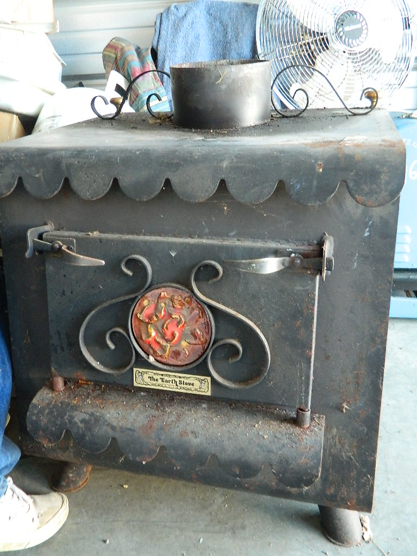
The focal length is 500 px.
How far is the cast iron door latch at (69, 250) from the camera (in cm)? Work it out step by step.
Opposite edges: (27, 248), (104, 261)
Physical span ≈ 12.3 cm
Span in the image = √((104 − 27)² + (261 − 248)²) = 78 px
Depth = focal length × physical span / span in the image = 500 × 12.3 / 78 = 78.8 cm
